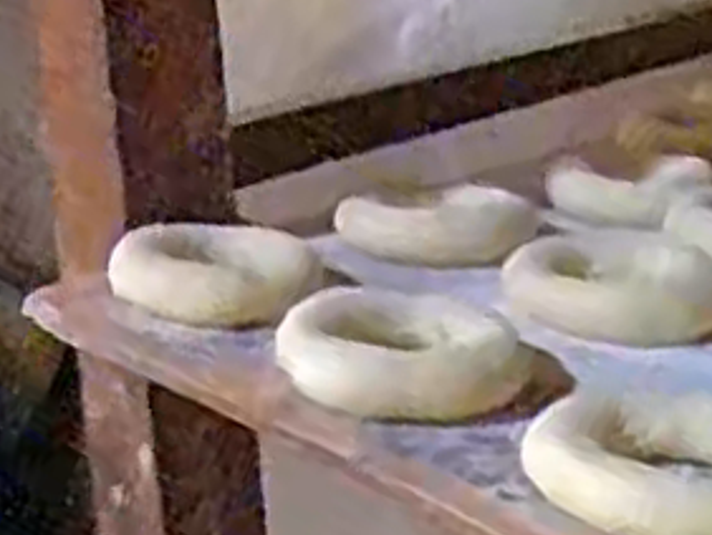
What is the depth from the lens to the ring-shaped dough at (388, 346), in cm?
38.4
